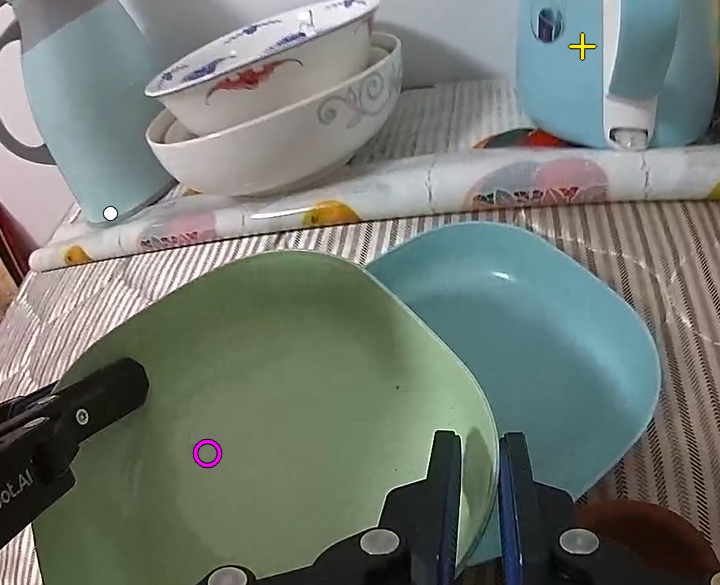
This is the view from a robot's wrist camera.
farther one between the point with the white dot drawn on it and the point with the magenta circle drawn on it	the point with the white dot drawn on it
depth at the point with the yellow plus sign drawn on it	23.6 cm
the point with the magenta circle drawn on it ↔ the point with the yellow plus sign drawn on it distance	27.8 cm
